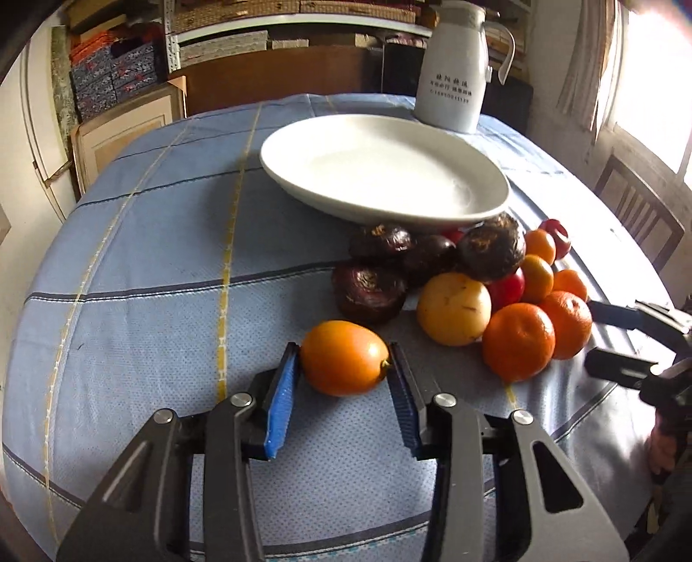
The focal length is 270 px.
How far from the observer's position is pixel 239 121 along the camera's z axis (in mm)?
408

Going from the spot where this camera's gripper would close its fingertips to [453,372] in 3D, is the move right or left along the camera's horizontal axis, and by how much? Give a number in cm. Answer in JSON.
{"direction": "right", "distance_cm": 6.3}

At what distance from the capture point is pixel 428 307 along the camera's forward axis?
0.135m

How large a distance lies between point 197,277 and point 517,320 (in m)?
0.205

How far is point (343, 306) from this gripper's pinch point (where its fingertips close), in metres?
0.027

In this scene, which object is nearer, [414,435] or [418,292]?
[414,435]

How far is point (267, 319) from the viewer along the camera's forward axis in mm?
153

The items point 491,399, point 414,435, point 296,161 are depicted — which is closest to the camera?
point 414,435

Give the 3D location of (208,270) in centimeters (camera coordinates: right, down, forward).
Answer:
(-9.6, -1.0, 17.5)

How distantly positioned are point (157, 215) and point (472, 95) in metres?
0.545

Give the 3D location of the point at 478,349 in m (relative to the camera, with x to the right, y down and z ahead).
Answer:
(0.083, 0.040, 0.144)

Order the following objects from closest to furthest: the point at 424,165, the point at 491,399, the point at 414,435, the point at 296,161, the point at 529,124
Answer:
the point at 414,435, the point at 491,399, the point at 296,161, the point at 424,165, the point at 529,124

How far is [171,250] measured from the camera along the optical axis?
187mm

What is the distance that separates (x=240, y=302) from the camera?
160 millimetres

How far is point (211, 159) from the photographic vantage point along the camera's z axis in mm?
295

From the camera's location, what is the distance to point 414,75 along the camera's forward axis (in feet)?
2.953

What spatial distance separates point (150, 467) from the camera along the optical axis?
4.1 cm

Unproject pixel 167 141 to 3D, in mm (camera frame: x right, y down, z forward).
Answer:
(-323, -265, 361)

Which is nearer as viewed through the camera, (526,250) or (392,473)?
(392,473)

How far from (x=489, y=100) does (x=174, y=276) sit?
1531mm

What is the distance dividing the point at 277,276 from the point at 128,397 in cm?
12.9

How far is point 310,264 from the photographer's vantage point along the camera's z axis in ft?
0.598

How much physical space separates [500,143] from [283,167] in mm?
468

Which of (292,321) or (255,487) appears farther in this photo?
(292,321)

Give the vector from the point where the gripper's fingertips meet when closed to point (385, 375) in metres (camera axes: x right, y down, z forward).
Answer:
(0.019, 0.005, -0.020)

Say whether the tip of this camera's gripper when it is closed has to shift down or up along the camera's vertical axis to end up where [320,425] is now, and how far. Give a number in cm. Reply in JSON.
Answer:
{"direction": "down", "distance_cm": 3.3}

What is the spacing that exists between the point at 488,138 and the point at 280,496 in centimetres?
63.9
